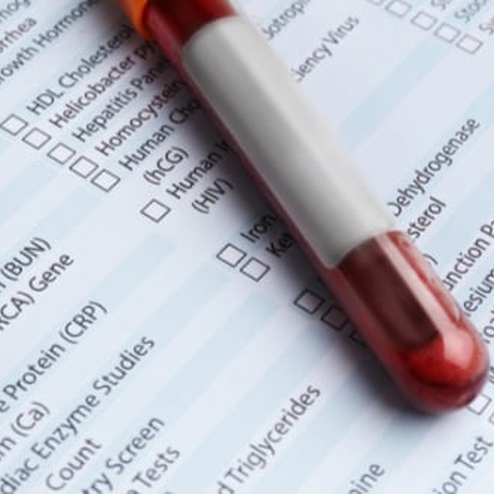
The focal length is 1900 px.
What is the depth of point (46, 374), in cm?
23.2
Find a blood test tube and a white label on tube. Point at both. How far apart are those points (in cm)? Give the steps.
Blood test tube: pixel (295, 158), depth ~ 23.8 cm
White label on tube: pixel (283, 139), depth ~ 24.0 cm
Gap across the image ~ 0.3 cm
Depth gap = 24.0 - 23.8 = 0.2 cm
Total distance = sqrt(gap across the image**2 + depth gap**2) = sqrt(0.3**2 + 0.2**2) = 0.4 cm
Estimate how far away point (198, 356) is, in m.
0.23
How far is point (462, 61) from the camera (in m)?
0.26
